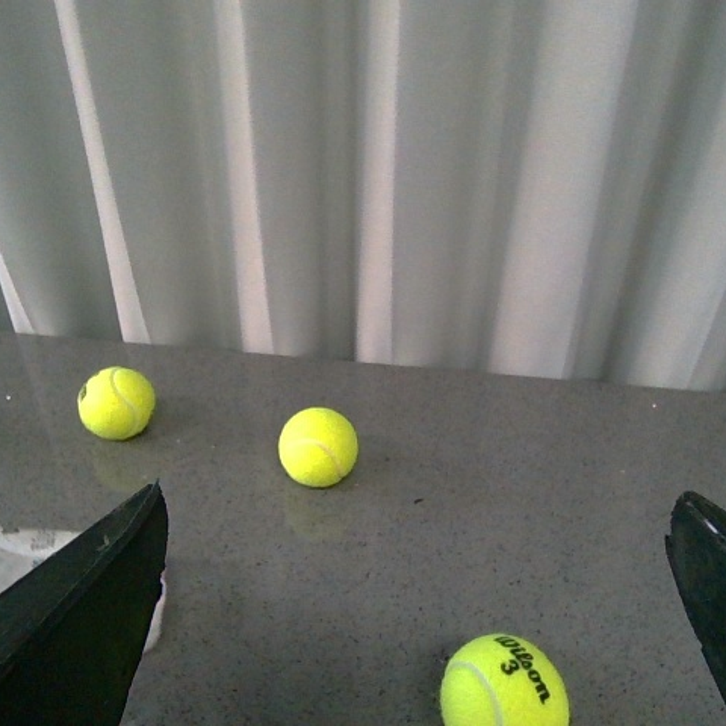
1. In the gripper frame, how far must I translate up or down so I'm aligned with the Wilson ball? Measure in inches.
8.6 in down.
2. How far past the fingertips, in the pointing direction, is the Wilson ball? Measure in inches.
Approx. 4.2 in.
3. quick check: the Wilson ball left or right of the tool tip
Right.
